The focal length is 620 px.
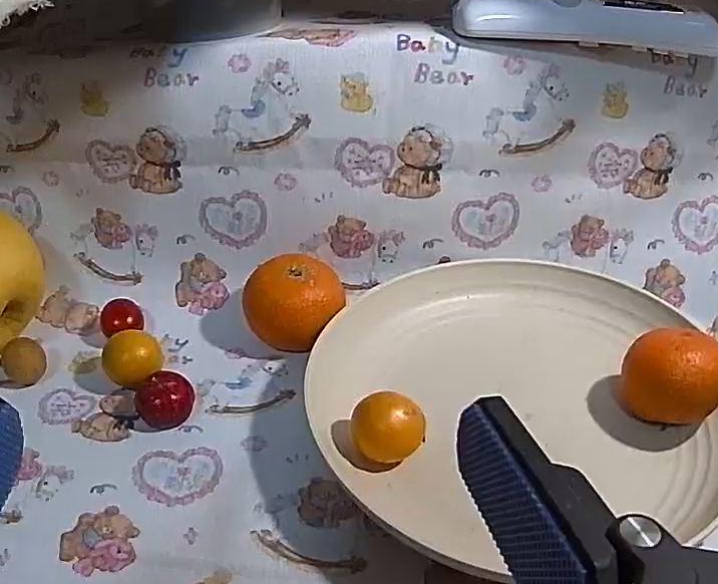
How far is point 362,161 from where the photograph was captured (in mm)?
297

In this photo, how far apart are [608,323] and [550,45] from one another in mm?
142

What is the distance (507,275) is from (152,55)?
0.215 m

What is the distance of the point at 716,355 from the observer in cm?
23.0

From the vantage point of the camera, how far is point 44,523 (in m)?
0.204

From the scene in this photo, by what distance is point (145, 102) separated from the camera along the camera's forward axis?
0.280 m

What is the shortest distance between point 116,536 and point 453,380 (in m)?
0.157

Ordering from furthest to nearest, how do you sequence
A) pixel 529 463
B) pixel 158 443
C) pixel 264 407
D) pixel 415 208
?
pixel 415 208 > pixel 264 407 > pixel 158 443 > pixel 529 463

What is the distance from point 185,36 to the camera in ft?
0.918

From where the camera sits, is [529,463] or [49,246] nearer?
[529,463]

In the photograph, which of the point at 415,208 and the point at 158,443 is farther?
the point at 415,208

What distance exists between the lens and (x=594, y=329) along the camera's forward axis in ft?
1.005

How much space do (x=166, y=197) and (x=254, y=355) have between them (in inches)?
3.74

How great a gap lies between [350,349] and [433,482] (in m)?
0.075

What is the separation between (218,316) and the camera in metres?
0.326

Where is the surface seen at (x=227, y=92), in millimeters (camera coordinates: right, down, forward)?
(-62, -95, 279)

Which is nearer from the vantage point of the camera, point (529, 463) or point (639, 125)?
point (529, 463)

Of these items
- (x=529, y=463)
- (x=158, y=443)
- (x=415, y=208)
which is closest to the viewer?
(x=529, y=463)

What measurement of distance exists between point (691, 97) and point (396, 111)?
159 millimetres

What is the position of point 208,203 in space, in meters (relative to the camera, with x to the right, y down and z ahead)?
(-0.078, -0.046, 0.310)

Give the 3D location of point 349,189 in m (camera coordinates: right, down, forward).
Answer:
(-0.004, -0.051, 0.304)

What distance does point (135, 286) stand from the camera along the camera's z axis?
0.330 metres

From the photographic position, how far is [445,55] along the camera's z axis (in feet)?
0.894
